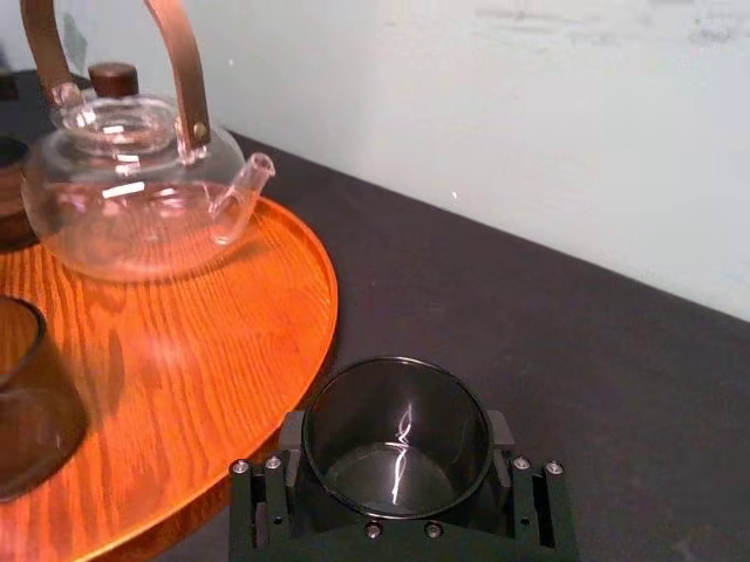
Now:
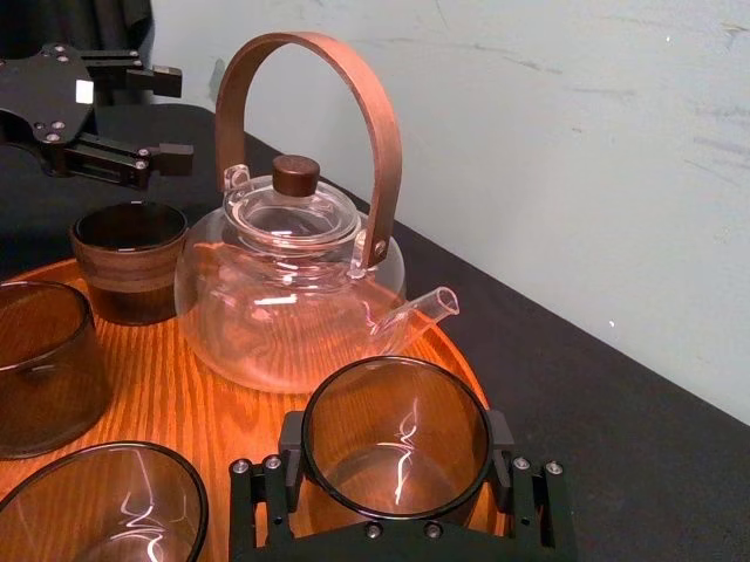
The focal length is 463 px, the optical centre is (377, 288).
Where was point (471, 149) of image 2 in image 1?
[311, 59]
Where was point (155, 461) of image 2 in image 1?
[5, 311]
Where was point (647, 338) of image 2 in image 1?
[481, 200]
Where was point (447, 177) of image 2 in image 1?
[297, 91]
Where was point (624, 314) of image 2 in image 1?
[460, 183]
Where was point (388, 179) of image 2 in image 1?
[184, 61]
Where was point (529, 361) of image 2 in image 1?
[380, 233]
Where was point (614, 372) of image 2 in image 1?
[455, 231]
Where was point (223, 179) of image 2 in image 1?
[53, 99]
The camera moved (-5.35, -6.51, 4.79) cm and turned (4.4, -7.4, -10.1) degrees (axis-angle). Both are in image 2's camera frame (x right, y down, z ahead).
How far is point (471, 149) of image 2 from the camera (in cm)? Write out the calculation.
In image 1: (311, 59)
Lens distortion: small
Corrected for the turn = (311, 59) rotated by (-4.4, 7.4, 10.1) degrees = (409, 100)
Shift in x = 409 - 471 = -62 px
Pixels from centre = 409 - 377 = 32 px
Depth = (focal length × move right - pixels from centre × move ahead) / shift = (463 × (-5.35) - 32 × 4.79) / (-62) = (-2477.05 - 153.28) / (-62) = -2630.33 / (-62) = 42.4 cm
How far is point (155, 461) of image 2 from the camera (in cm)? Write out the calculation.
In image 1: (5, 311)
Lens distortion: small
Corrected for the turn = (5, 311) rotated by (-4.4, 7.4, 10.1) degrees = (93, 288)
Shift in y = 288 - 461 = -173 px
Pixels from centre = 288 - 288 = 0 px
Depth = (focal length × move down - pixels from centre × move ahead) / shift = (463 × (-6.51) - 0 × 4.79) / (-173) = (-3014.13 - 0) / (-173) = -3014.13 / (-173) = 17.4 cm
